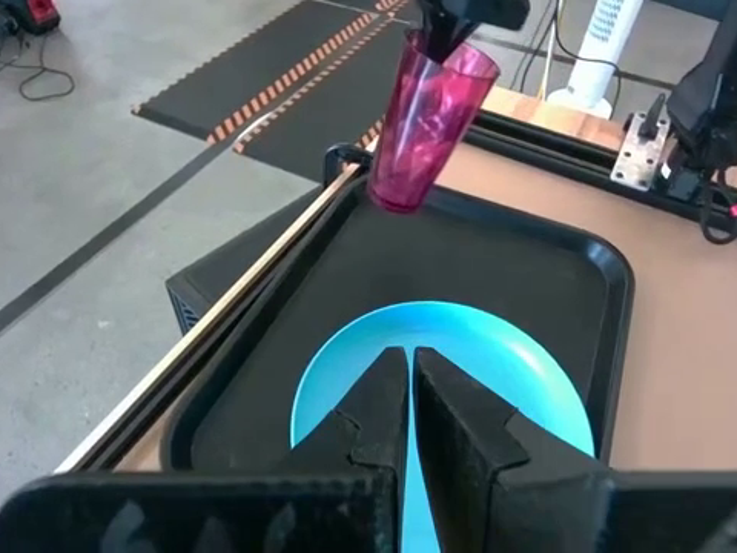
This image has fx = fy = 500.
Question: Is the width of the cup greater than 14 cm?
Answer: No

Question: If the cup at x=441, y=91 had to go to where the plate at x=481, y=343 is, what would the move be in the camera's left/right, up/down and forward/back directions? Roughly is fine.
Answer: Right: 5 cm / down: 22 cm / forward: 7 cm

Question: Looking at the frame, which way is the tray at x=475, y=254 from the plate at x=481, y=343, up or down?
Answer: Up

